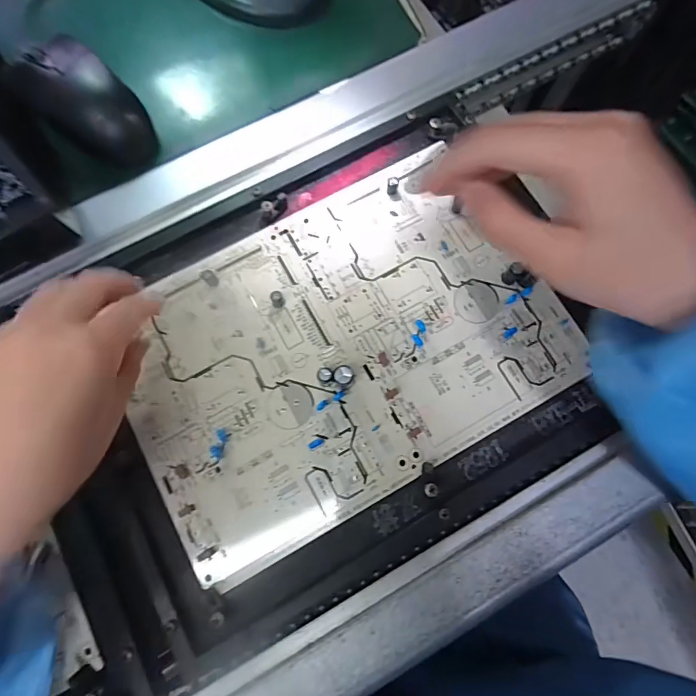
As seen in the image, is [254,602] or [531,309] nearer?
[254,602]

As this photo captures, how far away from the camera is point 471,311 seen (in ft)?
0.988

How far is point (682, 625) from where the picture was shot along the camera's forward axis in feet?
3.183

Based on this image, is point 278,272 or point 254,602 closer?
point 254,602

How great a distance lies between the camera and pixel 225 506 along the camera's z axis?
0.892 ft

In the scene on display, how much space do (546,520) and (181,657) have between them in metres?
0.220

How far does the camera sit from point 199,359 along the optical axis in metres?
0.295

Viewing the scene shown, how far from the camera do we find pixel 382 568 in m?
0.265

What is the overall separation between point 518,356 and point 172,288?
0.240m

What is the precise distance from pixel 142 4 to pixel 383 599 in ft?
1.538

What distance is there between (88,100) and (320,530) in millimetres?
327

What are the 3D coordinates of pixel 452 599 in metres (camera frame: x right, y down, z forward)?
(0.059, 0.141, 0.248)

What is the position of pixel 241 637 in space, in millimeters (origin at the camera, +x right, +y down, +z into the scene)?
(-61, 166, 254)

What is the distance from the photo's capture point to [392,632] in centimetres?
24.3

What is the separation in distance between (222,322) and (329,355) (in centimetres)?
7.7

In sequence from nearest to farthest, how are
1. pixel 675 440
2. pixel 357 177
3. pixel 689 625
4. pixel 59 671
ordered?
pixel 675 440 < pixel 59 671 < pixel 357 177 < pixel 689 625

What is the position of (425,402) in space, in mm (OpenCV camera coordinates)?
(50, 35, 286)

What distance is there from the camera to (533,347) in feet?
0.974

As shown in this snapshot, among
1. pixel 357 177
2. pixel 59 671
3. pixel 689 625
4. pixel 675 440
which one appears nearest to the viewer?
pixel 675 440

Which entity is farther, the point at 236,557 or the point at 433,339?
the point at 433,339

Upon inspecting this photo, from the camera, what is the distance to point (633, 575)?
100.6cm

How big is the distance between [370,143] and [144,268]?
189 mm

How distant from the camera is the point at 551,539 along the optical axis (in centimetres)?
25.5
